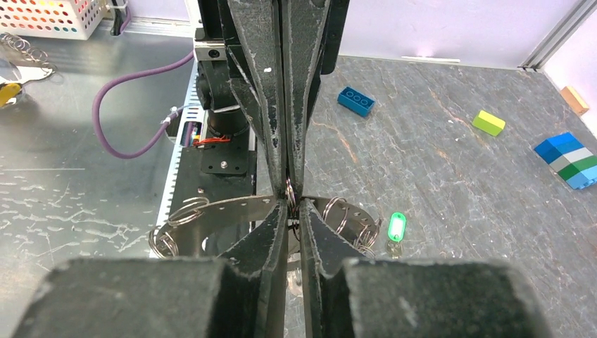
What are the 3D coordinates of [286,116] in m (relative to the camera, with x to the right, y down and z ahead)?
(-0.004, -0.022, 0.123)

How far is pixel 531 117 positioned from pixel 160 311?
31.78 inches

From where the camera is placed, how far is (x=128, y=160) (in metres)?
0.46

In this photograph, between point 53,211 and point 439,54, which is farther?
point 439,54

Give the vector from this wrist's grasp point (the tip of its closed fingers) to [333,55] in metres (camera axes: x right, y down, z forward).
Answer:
(0.022, -0.082, 0.023)

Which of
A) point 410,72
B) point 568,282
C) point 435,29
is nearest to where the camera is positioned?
point 568,282

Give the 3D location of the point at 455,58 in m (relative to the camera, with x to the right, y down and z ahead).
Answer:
(0.416, -0.293, 0.796)

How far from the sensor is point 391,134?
56.1 centimetres

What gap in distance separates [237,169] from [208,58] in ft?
0.55

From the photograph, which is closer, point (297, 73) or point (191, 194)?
point (297, 73)

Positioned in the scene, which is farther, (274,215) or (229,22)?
(229,22)

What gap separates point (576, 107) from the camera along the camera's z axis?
27.04 inches

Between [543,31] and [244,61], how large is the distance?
0.91 meters

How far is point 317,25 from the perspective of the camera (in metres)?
0.12

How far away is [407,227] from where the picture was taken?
457 mm

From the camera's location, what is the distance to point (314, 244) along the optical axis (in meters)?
0.09

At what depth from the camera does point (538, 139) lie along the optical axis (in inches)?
23.88

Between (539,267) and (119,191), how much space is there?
2.037ft

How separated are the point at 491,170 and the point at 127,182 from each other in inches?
23.78

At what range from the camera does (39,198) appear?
407 millimetres

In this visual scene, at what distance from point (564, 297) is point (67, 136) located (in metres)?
0.77

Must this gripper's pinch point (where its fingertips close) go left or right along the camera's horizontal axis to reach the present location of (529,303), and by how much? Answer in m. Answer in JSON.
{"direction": "right", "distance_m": 0.026}

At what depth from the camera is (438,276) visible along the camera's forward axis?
0.108 feet

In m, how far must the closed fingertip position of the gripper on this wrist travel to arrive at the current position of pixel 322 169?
0.35

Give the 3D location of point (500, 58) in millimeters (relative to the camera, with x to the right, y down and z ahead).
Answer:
(542, -298, 802)

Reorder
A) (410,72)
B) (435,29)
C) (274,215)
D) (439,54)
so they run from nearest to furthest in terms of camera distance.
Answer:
(274,215)
(410,72)
(435,29)
(439,54)

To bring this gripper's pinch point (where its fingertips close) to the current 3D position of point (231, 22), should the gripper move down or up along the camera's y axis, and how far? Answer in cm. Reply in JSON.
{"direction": "up", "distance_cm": 8.6}
